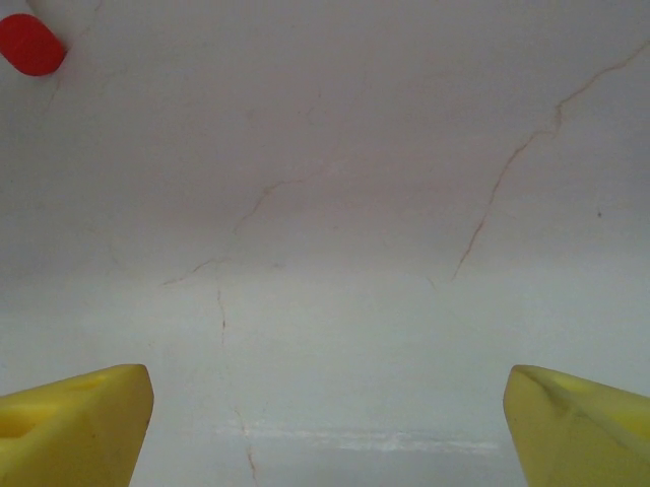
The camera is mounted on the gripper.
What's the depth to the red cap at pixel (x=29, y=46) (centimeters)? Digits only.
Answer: 23.0
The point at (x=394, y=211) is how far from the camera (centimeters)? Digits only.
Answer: 19.0
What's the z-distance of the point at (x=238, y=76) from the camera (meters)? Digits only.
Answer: 0.215
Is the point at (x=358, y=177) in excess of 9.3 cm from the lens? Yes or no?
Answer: Yes
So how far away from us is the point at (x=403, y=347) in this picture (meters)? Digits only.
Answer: 0.188
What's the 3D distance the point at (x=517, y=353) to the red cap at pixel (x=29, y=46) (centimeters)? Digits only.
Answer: 30.8
